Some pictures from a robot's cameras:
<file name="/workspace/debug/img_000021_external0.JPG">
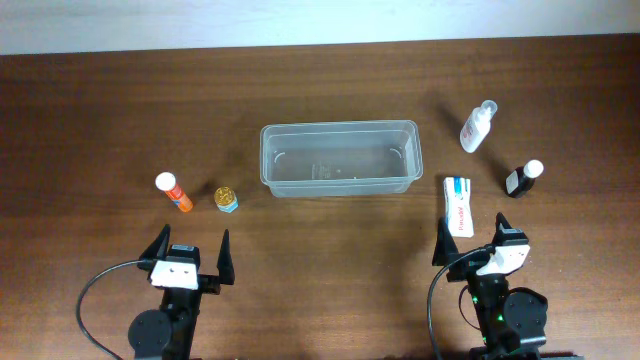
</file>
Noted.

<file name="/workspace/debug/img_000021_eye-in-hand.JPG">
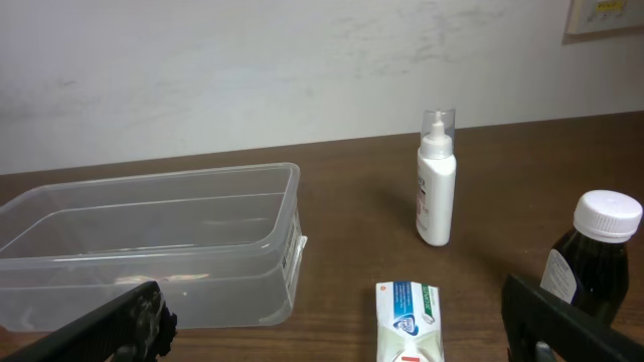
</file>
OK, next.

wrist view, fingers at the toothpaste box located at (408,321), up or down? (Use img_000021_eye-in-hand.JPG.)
down
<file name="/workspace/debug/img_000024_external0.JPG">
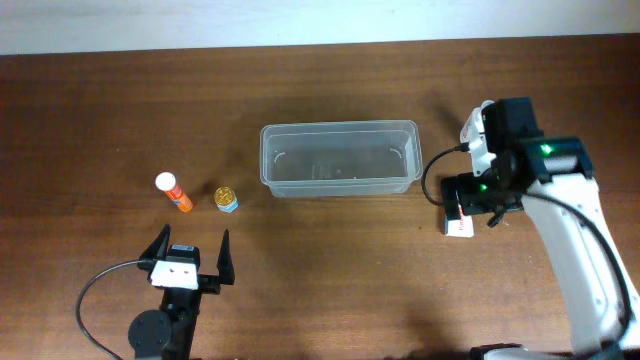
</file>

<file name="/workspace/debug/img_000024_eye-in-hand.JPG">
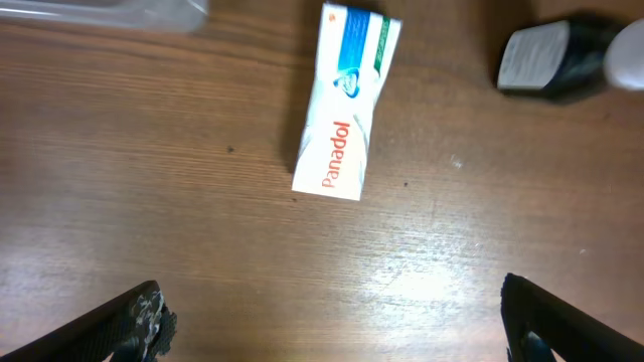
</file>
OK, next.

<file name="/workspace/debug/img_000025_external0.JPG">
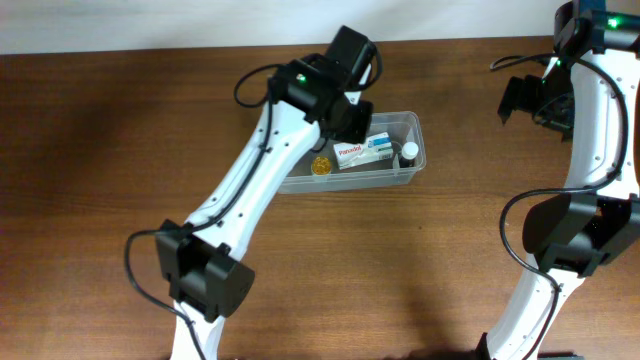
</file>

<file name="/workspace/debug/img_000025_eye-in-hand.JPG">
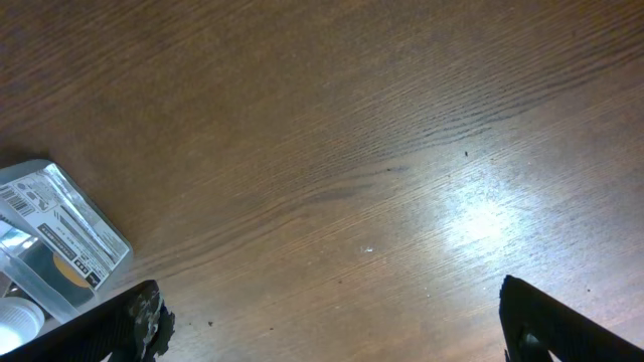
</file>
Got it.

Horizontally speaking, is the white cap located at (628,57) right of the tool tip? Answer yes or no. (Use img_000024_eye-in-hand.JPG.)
Yes.
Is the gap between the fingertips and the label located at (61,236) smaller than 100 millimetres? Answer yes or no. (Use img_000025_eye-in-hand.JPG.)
No.
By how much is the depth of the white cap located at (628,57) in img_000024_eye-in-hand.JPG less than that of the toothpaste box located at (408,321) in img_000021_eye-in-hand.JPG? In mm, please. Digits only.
93
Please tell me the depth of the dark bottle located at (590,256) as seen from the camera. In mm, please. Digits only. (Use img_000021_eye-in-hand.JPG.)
206
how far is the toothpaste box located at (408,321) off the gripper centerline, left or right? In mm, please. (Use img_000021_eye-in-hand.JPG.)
right 64
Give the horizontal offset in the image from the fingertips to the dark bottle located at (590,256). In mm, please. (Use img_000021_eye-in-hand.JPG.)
right 172
